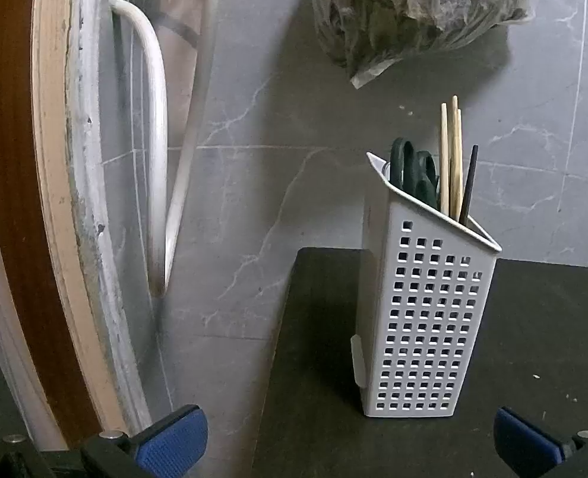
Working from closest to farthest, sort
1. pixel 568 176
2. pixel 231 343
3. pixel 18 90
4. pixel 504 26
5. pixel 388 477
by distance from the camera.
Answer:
pixel 388 477
pixel 18 90
pixel 504 26
pixel 568 176
pixel 231 343

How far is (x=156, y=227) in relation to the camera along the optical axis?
0.420m

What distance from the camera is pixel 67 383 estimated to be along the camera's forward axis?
577 mm

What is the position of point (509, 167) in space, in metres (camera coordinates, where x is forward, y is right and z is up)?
(0.563, 0.295, 0.108)

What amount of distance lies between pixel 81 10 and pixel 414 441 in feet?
1.858

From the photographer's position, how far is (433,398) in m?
0.297

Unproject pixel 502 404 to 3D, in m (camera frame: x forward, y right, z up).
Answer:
(0.313, 0.168, -0.132)

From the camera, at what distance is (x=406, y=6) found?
36.9 centimetres

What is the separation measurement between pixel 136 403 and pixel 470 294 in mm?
569

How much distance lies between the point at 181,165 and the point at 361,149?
0.772ft

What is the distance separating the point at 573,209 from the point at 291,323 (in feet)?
1.499

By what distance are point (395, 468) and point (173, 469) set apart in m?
0.204

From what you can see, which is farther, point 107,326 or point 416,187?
point 107,326

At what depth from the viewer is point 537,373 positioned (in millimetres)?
350

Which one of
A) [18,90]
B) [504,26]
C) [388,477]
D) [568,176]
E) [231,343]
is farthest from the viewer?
[231,343]

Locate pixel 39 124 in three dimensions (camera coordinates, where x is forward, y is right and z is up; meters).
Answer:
(0.452, -0.302, 0.142)

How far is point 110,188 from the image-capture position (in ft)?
1.827

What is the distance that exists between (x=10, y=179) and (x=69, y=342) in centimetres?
23.3

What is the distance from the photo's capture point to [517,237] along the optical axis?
0.596 meters

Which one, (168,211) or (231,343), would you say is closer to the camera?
(168,211)

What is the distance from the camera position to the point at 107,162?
54.2 centimetres

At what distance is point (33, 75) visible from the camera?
42.9 cm

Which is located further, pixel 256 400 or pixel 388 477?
pixel 256 400
